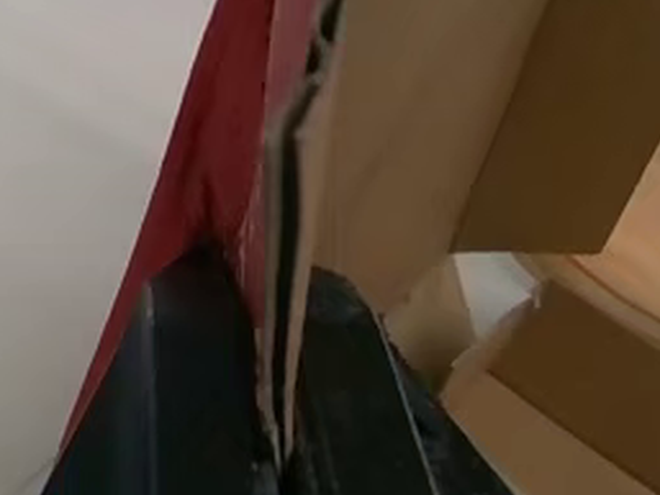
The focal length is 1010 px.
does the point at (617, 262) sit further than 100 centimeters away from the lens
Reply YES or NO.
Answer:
NO
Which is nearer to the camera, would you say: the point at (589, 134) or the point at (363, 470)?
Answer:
the point at (363, 470)
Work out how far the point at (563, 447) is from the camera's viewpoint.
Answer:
36 centimeters
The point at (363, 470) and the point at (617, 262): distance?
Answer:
40 centimeters
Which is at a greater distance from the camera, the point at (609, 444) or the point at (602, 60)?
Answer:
the point at (609, 444)
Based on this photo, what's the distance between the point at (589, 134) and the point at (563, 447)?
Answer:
11 centimeters
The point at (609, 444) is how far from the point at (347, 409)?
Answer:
31 centimeters
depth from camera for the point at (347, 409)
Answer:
7 centimeters
